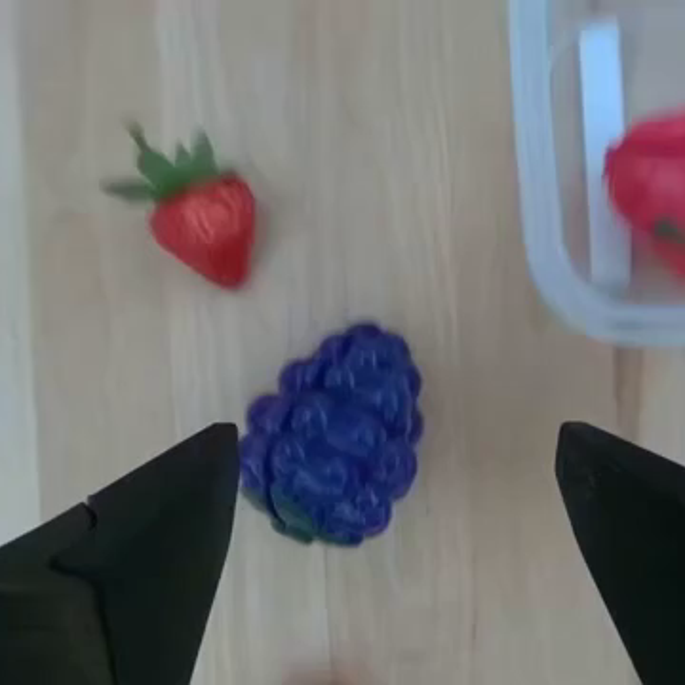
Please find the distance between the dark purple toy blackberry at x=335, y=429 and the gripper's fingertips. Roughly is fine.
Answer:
Close to 2 in.
